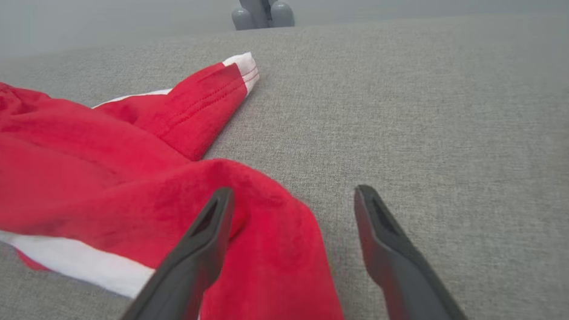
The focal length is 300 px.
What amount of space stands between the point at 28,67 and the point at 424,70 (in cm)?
43.9

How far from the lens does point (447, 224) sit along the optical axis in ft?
0.461

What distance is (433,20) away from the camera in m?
0.252

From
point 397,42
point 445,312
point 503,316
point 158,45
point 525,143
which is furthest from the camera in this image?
point 158,45

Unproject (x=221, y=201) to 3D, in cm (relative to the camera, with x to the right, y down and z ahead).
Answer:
(-2.0, 1.3, 9.4)

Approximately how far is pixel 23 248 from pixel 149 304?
0.391 feet

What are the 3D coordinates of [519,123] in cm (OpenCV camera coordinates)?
(13.4, -2.1, 16.6)

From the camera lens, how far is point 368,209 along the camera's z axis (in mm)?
90

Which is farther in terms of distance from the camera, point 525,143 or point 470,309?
point 525,143

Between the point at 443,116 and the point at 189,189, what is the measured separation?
15.1 cm

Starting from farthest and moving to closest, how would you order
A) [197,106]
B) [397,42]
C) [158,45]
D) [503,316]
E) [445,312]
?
[158,45] → [397,42] → [197,106] → [503,316] → [445,312]

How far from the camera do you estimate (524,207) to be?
0.138 metres

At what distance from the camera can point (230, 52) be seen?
27.8 centimetres

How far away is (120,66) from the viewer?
0.306 meters

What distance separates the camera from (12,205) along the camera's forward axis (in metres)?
0.144

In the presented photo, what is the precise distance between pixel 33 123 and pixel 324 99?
0.182 meters

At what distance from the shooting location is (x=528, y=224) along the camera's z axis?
5.24 inches

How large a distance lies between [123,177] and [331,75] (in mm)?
155

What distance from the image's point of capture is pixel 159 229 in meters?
0.128

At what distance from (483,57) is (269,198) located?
188 mm

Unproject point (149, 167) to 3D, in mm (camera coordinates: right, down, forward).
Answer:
(-78, 5, 173)

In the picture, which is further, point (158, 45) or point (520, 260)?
point (158, 45)
